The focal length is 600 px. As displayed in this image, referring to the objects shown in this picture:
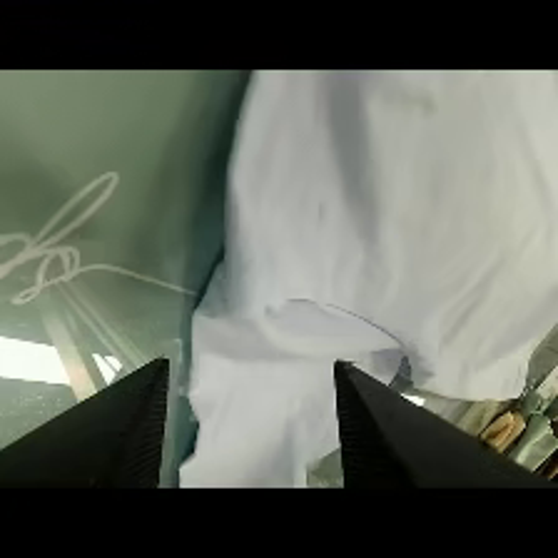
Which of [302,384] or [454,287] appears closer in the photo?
[302,384]

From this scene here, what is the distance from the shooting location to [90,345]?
8.15 inches

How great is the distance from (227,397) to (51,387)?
10.3 cm

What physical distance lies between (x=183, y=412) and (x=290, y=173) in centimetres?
11.9

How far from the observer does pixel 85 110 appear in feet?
0.516

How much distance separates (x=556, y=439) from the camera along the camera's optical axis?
86.4 cm

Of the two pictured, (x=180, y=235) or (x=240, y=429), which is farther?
(x=240, y=429)

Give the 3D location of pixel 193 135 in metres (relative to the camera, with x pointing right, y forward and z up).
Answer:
(-0.021, 0.186, 0.048)

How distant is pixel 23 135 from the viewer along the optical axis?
150mm

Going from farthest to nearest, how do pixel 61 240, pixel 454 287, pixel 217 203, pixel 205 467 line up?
1. pixel 454 287
2. pixel 205 467
3. pixel 217 203
4. pixel 61 240

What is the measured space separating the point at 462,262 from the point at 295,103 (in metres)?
0.233

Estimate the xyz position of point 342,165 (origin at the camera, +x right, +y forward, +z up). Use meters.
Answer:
(0.034, 0.247, 0.051)

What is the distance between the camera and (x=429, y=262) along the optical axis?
0.365 metres

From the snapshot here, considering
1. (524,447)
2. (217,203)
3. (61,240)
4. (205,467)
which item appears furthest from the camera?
(524,447)

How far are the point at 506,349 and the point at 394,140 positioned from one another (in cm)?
42.1

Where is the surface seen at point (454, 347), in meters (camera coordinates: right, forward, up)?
(0.161, 0.494, -0.049)

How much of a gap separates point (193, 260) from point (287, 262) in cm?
5.4

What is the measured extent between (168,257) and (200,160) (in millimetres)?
36

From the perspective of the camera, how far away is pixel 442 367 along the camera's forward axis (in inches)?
19.73

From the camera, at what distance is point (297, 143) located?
0.221m

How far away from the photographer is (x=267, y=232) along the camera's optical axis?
23.4 centimetres

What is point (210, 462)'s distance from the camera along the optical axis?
317mm

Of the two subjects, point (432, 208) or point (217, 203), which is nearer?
point (217, 203)
